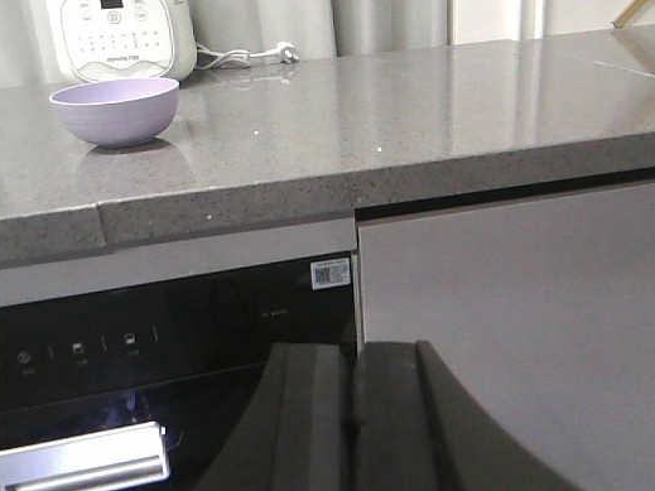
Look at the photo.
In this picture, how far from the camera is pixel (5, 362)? Approx. 0.611 m.
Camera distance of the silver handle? Approx. 0.673 m.
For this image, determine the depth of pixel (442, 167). Approx. 0.601 m.
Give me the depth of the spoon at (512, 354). No spoon in view.
